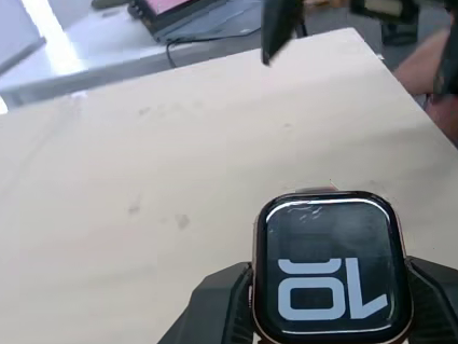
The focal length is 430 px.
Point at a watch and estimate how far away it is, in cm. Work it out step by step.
Pixel: (332, 304)
Opposite edges: (261, 340), (403, 340)
Apparent size = 403 - 261 = 142 px
Actual size: about 2.9 cm
Distance = focal length * actual size / apparent size = 430 * 2.9 / 142 = 8.8 cm
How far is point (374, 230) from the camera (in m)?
0.098
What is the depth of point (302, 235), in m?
0.100
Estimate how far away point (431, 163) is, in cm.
35.1
